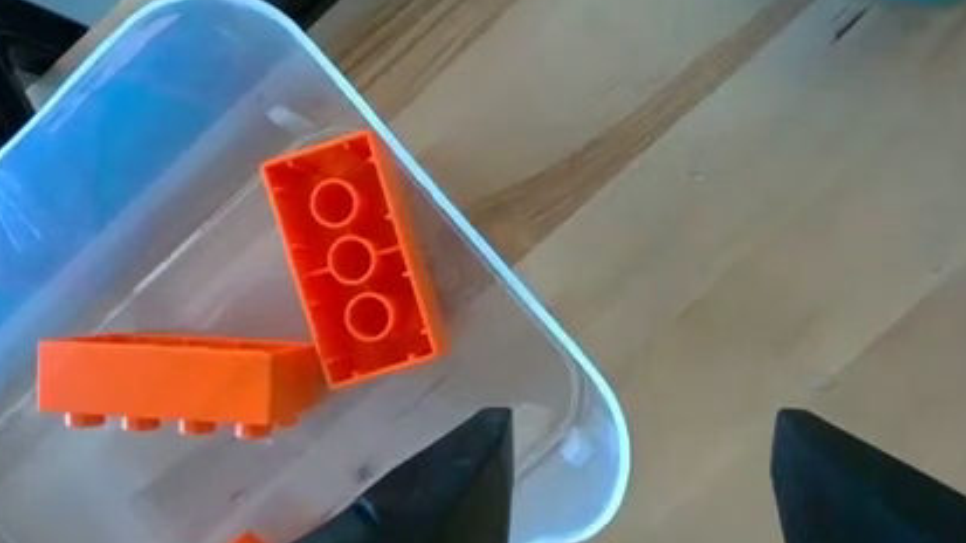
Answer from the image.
Q: If I nudge the orange block seen at [132, 377] horizontally to increase its separation from the gripper, does it move left or right?
A: left
Q: From the camera's view, is it false that the orange rectangular plastic brick seen at [361, 277] is to the left of the gripper?
A: no
Q: If the orange block seen at [132, 377] and the orange rectangular plastic brick seen at [361, 277] were packed into a tray keeping their left-to-right order from the photo, which end would the orange rectangular plastic brick seen at [361, 277] go in, right or left?
A: right
